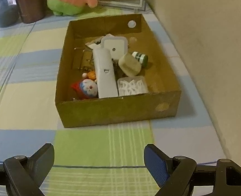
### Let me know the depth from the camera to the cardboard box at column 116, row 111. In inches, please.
About 14.0 inches.

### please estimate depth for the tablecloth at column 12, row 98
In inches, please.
About 17.3 inches.

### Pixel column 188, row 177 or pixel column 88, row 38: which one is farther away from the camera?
Pixel column 88, row 38.

